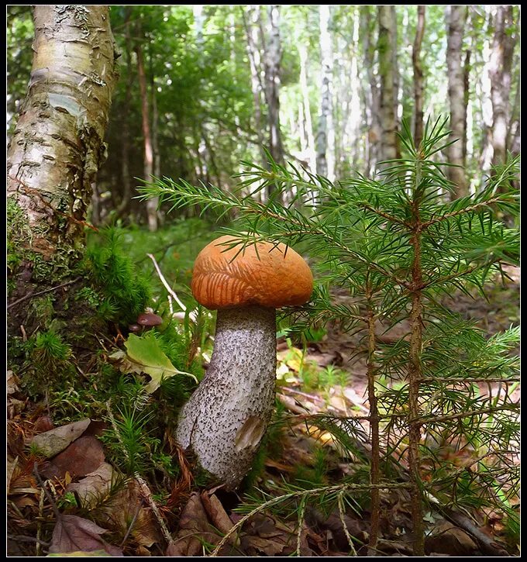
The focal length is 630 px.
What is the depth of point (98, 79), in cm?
46.2
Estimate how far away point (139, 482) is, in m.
0.370
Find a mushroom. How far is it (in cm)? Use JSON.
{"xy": [239, 349], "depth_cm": 40.6}
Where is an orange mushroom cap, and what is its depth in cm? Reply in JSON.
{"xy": [250, 275], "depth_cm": 37.4}
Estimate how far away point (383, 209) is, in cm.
32.2
